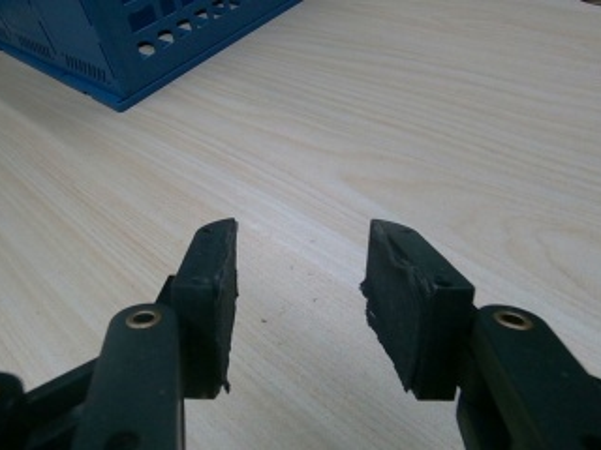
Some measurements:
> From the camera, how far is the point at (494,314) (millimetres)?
About 73 millimetres from the camera.
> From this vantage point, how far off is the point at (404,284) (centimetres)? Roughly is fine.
8 centimetres.
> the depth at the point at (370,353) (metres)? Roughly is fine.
Its depth is about 0.15 metres.
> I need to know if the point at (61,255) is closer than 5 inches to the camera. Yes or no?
No
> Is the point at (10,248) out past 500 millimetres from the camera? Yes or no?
No
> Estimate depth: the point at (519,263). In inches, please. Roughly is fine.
7 inches from the camera.
